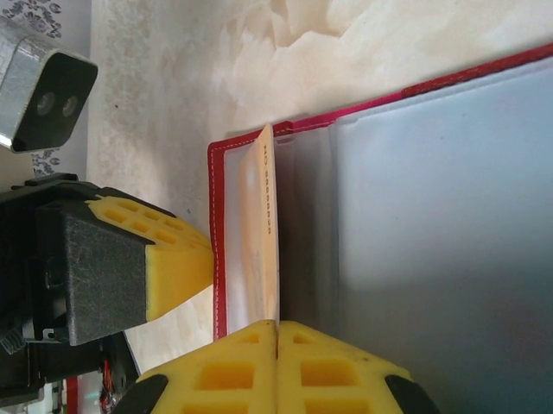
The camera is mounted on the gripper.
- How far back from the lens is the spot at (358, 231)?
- 99 mm
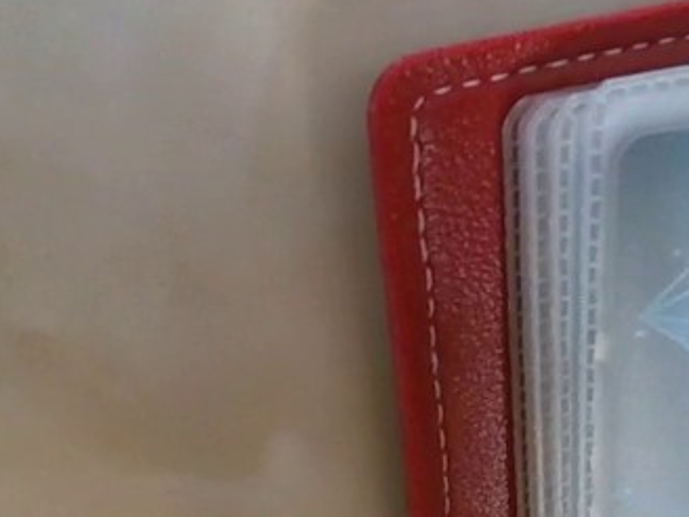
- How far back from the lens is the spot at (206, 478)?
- 86 mm
